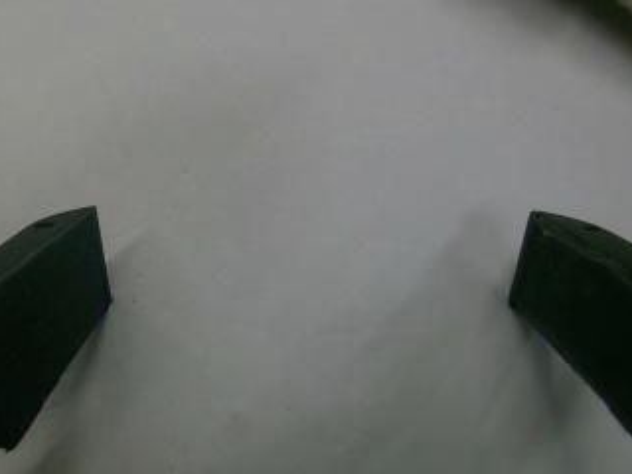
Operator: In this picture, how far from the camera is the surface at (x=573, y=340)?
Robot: Approximately 3.0 in.
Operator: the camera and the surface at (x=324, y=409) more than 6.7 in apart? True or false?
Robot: False.
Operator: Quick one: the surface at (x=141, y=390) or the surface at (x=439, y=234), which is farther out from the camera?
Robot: The surface at (x=439, y=234).
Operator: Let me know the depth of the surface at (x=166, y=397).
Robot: Approximately 3.4 in.
